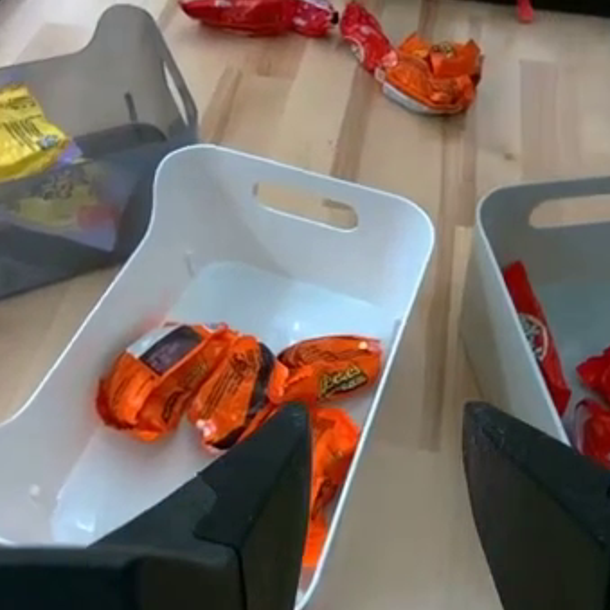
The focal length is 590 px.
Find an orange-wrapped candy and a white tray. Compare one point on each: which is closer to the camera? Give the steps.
Orange-wrapped candy: at (333, 364), depth ~ 28.7 cm
White tray: at (45, 479), depth ~ 25.7 cm
Depths: 25.7 < 28.7
Answer: white tray
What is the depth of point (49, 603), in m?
0.036
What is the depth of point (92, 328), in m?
0.262
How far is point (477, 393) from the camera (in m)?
0.309
